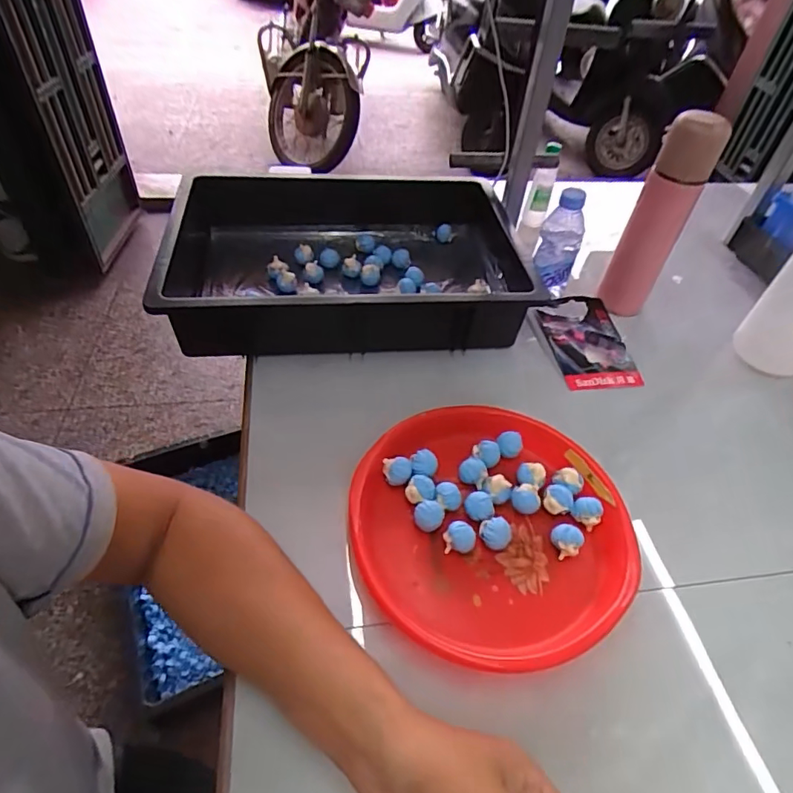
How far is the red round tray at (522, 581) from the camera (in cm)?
47.1
